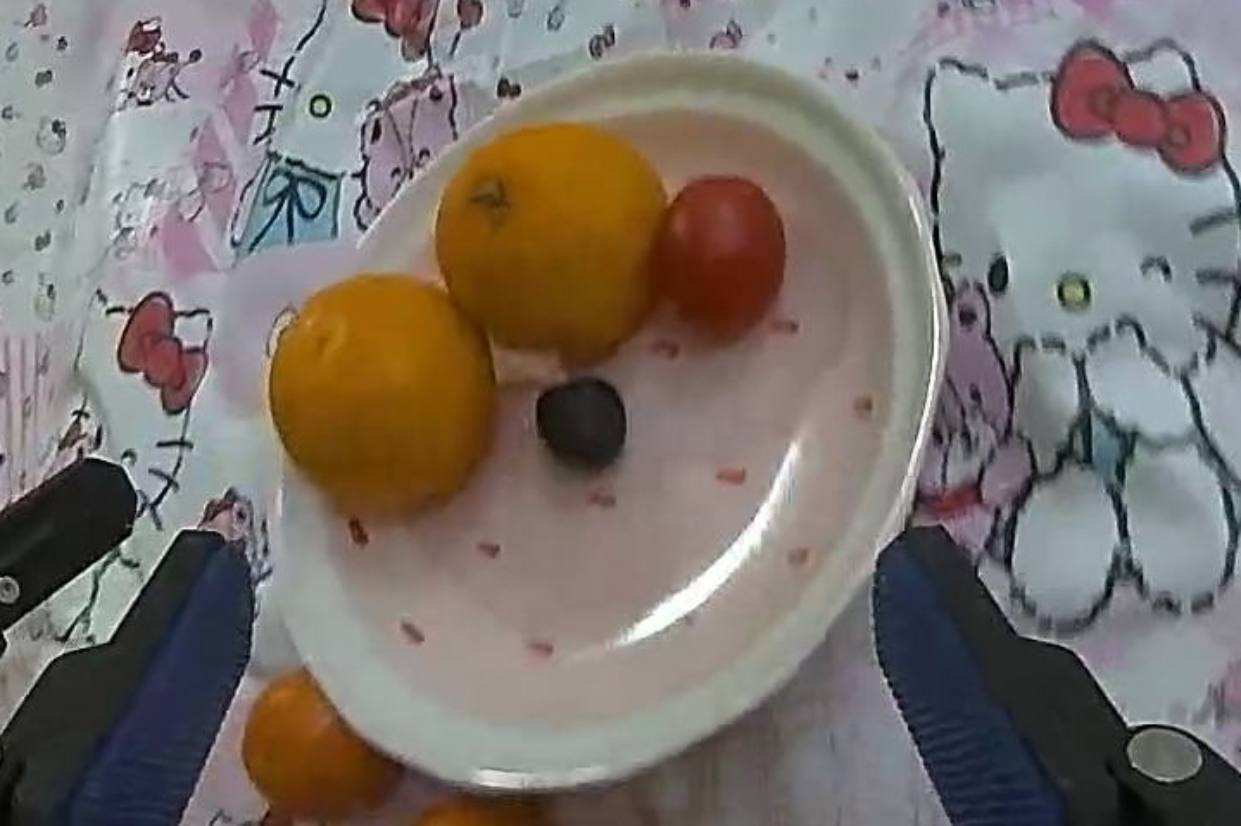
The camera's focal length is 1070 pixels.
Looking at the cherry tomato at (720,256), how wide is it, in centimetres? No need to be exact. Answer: about 3 centimetres
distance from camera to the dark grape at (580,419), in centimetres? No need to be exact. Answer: about 27 centimetres
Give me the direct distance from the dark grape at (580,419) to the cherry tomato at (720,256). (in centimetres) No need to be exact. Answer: about 5 centimetres
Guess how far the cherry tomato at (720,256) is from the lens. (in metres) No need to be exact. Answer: about 0.26 metres
